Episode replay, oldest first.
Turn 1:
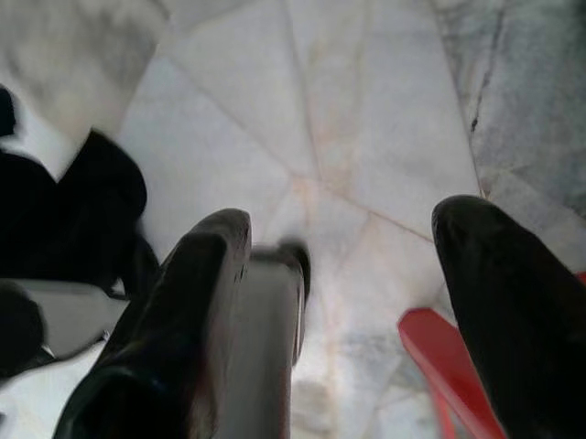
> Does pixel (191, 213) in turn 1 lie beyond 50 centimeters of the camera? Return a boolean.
true
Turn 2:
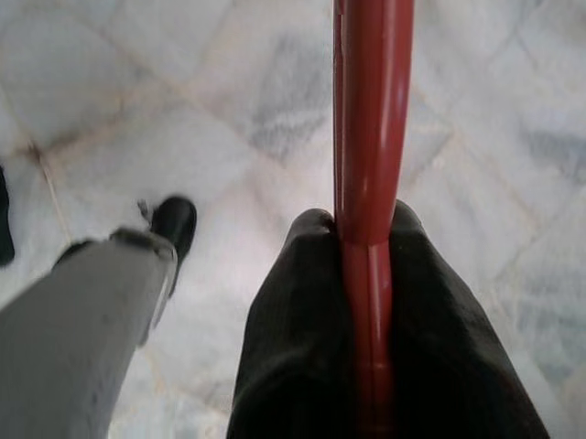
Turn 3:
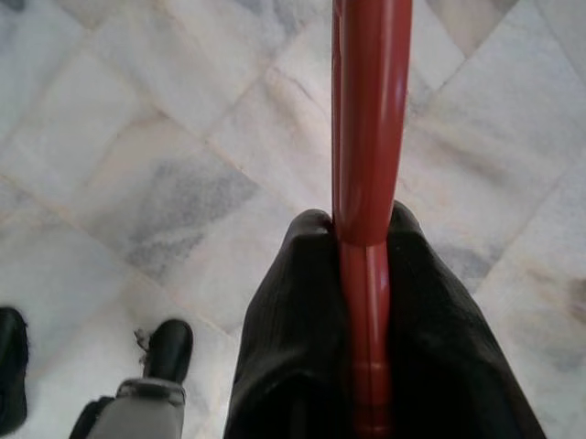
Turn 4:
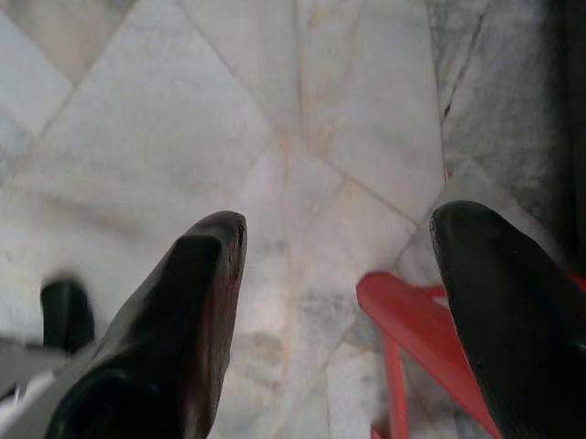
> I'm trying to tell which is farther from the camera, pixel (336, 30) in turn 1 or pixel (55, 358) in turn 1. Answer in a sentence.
The more distant is pixel (336, 30) in turn 1.
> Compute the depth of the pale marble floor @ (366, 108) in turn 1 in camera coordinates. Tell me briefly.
Close to 61.8 centimeters.
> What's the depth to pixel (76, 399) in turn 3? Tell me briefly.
Looks like 59.5 centimeters.
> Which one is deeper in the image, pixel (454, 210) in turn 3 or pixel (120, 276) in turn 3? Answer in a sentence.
I'd go with pixel (454, 210) in turn 3.
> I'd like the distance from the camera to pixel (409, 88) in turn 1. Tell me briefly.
61.3 centimeters, roughly.
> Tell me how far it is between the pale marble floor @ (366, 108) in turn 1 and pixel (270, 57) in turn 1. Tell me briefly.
Around 18.1 centimeters.
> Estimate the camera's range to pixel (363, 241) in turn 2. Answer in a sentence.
The depth is 6.5 centimeters.
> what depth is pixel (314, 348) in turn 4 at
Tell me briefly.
Somewhere near 67.3 centimeters.
